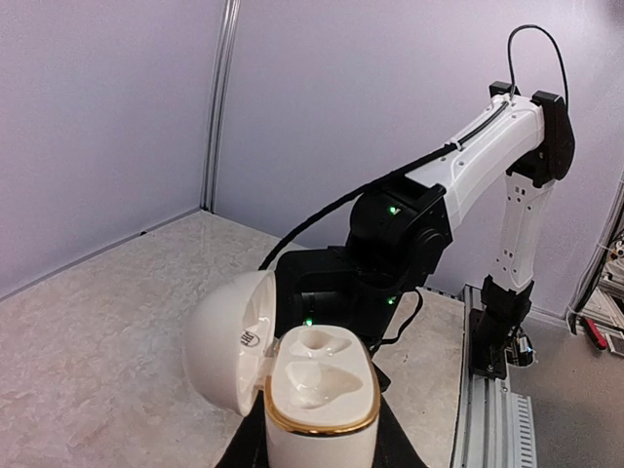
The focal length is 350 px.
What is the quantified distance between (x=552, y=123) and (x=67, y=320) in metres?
0.710

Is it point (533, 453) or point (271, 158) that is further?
point (271, 158)

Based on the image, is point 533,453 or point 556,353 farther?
point 556,353

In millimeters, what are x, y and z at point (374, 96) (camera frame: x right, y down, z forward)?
(138, -308, 716)

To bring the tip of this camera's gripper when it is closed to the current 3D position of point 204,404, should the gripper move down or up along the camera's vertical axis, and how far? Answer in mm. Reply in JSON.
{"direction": "down", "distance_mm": 155}

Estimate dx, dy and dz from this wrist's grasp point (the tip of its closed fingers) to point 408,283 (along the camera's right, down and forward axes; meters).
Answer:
(0.079, -0.010, 0.187)

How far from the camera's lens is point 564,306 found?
681mm

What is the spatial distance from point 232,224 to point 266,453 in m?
0.825

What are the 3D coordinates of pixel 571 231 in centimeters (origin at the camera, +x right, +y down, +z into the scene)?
(58.7, -0.8, 62.9)

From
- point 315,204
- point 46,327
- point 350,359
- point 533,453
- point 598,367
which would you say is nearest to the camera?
point 350,359

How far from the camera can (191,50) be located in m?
0.711

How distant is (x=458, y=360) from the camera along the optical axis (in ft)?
1.706

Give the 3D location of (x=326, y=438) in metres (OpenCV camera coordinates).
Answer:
(0.002, 0.034, 0.051)

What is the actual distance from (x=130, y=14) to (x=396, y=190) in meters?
0.626

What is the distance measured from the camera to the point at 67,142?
0.506 meters

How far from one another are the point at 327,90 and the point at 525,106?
52.1 cm

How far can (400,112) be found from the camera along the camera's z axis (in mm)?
708

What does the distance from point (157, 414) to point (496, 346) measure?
54.4 cm

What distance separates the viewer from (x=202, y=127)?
860 mm

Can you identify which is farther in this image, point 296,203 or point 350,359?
point 296,203

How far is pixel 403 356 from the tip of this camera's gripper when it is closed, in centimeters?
46.6

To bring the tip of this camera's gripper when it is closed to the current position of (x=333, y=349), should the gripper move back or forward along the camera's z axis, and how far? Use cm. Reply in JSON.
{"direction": "back", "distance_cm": 2.2}

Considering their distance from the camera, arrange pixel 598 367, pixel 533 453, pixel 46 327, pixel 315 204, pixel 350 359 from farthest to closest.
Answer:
pixel 315 204, pixel 598 367, pixel 46 327, pixel 533 453, pixel 350 359

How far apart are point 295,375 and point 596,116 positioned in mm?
819

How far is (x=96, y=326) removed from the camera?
437mm

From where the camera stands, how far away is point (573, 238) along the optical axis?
24.83 inches

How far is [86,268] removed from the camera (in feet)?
1.826
